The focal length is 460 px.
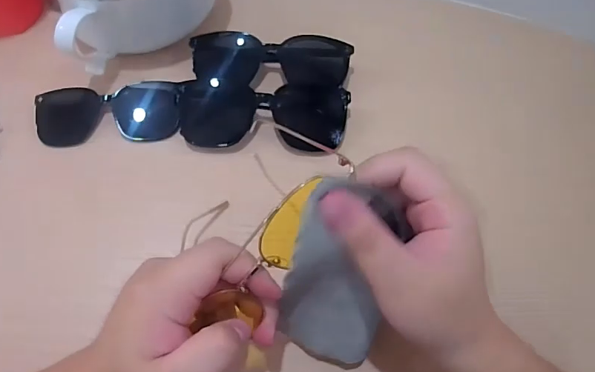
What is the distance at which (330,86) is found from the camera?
40.5 cm

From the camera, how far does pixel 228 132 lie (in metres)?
0.379

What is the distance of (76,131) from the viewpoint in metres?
0.369

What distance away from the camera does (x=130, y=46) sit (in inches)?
15.80

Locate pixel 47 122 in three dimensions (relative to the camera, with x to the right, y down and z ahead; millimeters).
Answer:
(-222, -66, 368)

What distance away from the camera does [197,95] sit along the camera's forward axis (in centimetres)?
39.5

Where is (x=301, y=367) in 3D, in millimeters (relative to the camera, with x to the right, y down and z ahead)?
(5, 130, 310)

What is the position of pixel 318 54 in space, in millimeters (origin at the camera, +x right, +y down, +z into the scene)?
(21, -122, 410)

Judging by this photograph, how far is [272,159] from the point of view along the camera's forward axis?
1.257ft

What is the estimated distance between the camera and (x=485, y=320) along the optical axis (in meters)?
0.239

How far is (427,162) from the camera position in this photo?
0.232 metres

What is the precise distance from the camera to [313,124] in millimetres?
389
